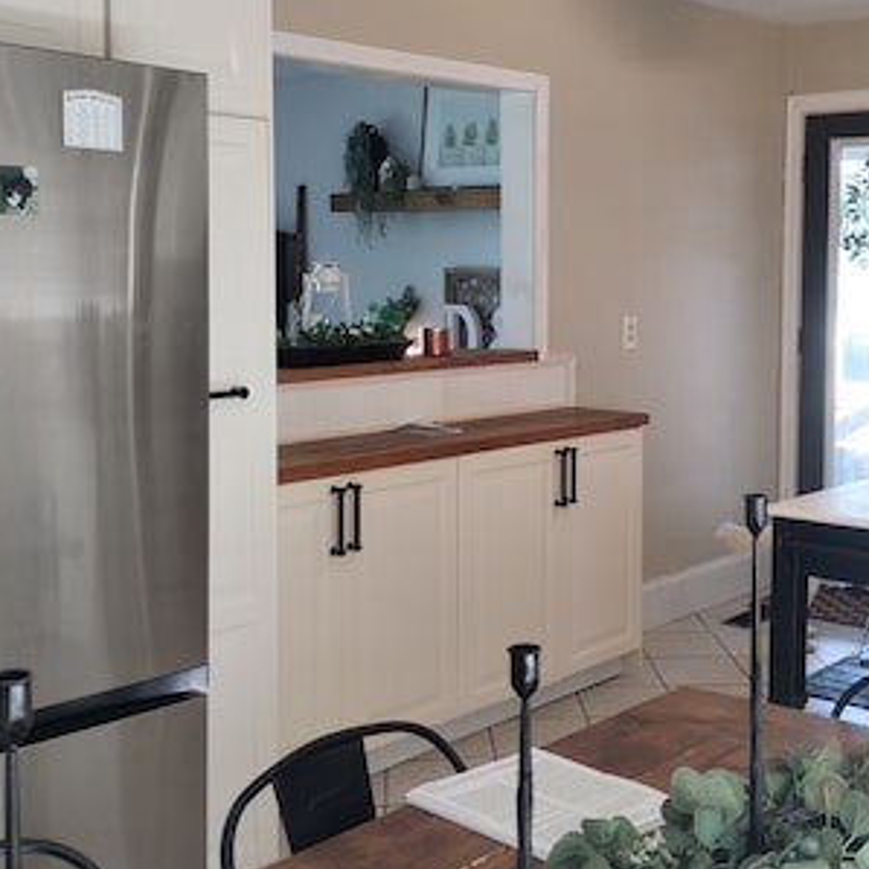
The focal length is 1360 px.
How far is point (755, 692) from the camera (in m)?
1.47
